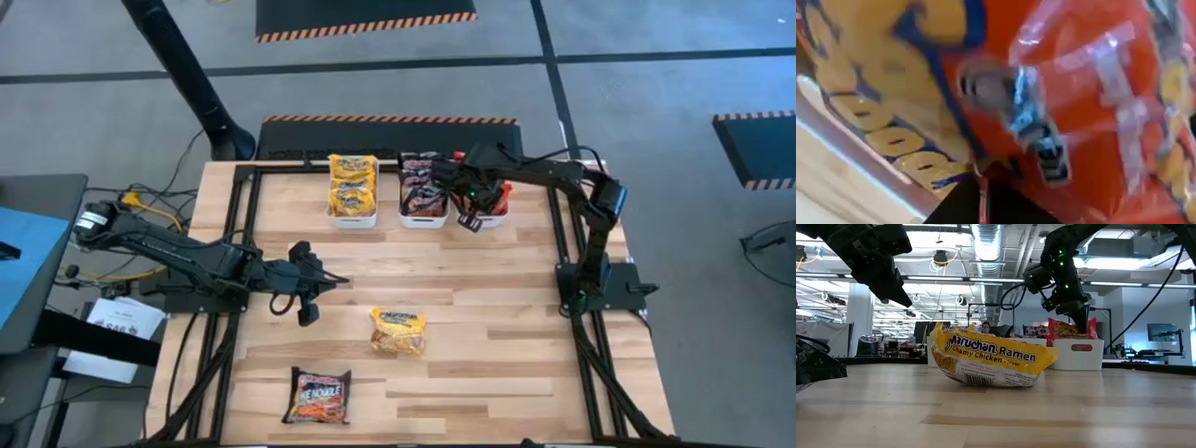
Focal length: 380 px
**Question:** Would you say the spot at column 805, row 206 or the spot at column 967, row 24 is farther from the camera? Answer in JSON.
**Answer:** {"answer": "spot at column 805, row 206"}

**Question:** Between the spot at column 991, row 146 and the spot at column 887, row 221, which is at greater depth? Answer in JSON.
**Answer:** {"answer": "spot at column 887, row 221"}

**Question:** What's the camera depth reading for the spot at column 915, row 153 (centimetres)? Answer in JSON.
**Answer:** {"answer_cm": 9.9}

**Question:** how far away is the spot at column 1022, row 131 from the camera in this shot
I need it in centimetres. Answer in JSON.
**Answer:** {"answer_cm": 8.9}

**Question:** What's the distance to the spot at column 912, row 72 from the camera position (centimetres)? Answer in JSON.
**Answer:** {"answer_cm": 8.2}

